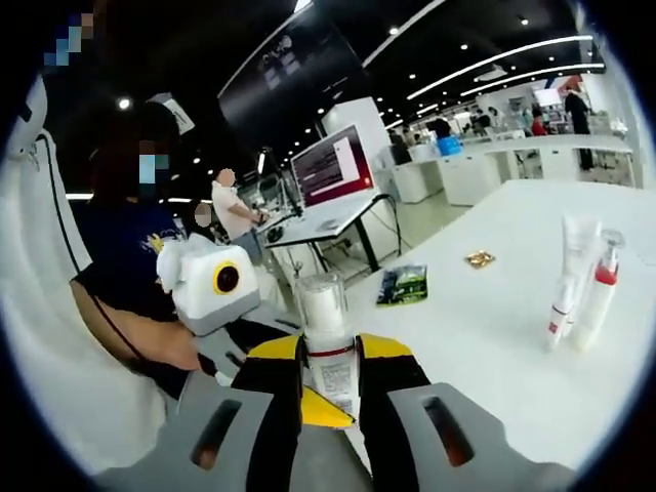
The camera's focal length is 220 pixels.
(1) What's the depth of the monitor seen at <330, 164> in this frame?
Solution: 73.7 cm
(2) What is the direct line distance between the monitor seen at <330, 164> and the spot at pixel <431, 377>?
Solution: 69.8 cm
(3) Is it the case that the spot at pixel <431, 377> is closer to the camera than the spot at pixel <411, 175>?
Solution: Yes
